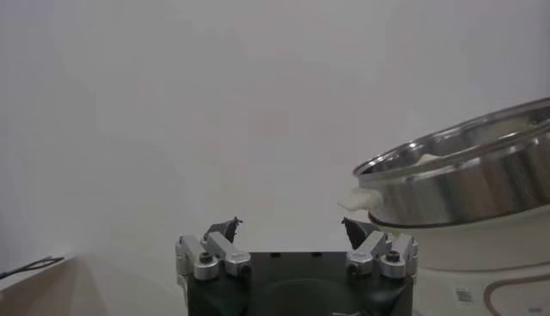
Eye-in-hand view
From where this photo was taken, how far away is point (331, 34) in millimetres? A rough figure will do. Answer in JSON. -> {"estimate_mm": 619}
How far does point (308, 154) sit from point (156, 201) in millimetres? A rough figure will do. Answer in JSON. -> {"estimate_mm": 384}
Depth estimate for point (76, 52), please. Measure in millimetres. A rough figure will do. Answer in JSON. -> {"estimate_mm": 654}
